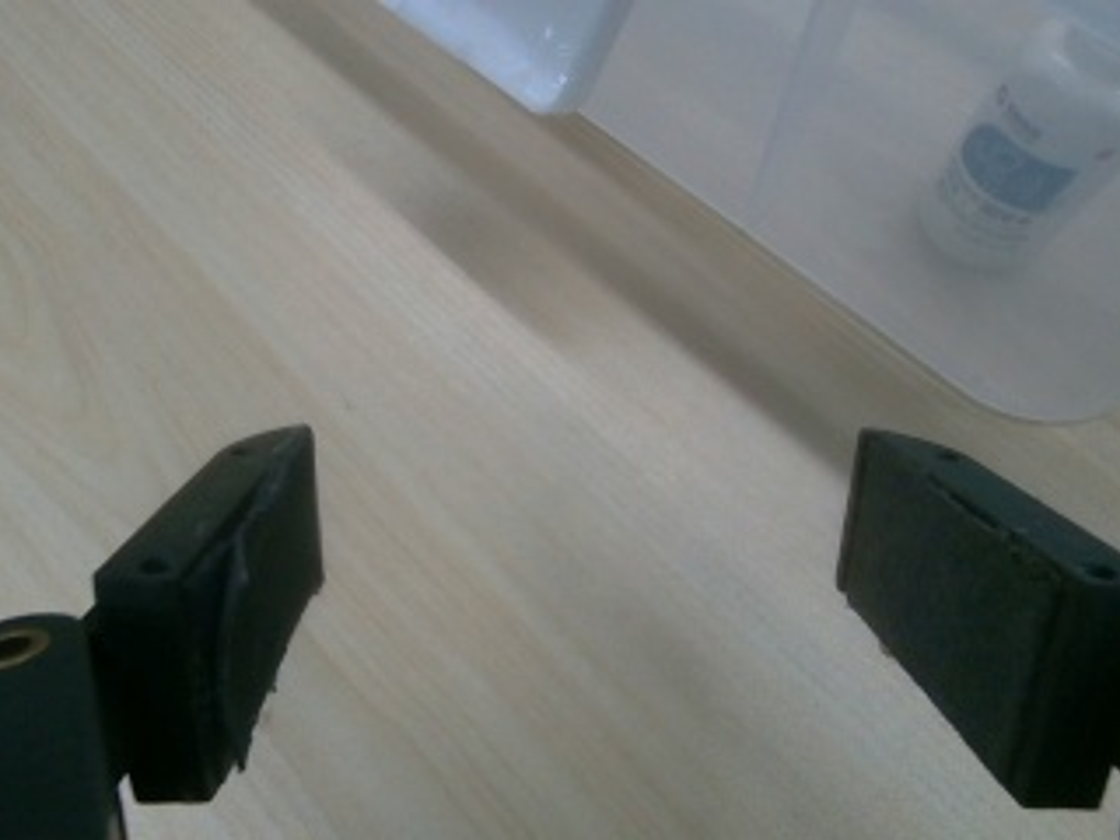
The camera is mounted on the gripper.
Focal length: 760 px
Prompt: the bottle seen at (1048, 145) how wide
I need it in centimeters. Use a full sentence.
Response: The real width of the bottle seen at (1048, 145) is roughly 2.7 cm.

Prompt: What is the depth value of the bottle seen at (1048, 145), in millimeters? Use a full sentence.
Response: From the lens, the bottle seen at (1048, 145) is about 147 mm away.

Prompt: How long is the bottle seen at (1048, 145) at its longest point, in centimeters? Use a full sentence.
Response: The real-world length of the bottle seen at (1048, 145) comes to approximately 5.6 cm.

